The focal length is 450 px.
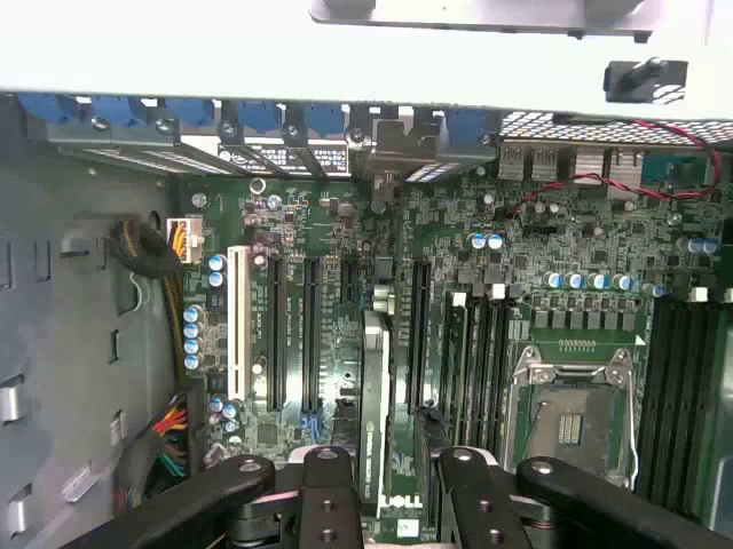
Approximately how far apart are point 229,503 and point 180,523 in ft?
0.036

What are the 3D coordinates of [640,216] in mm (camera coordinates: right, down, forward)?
(140, -32, 227)

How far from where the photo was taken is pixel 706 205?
22.8cm

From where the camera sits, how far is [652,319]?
234 millimetres

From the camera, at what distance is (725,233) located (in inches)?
8.99

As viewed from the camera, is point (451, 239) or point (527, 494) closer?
point (527, 494)

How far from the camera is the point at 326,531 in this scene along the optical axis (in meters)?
0.076

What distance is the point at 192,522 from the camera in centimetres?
8.0

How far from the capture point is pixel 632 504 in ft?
0.277

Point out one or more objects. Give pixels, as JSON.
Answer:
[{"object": "gpu", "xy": [376, 400]}, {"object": "motherboard", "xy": [573, 240]}]

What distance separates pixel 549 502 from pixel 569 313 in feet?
0.522

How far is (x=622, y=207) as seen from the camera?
226 mm

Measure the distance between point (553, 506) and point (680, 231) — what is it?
199mm

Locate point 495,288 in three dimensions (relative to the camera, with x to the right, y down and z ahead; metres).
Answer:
(0.066, 0.005, 0.229)

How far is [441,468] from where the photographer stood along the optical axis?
102mm
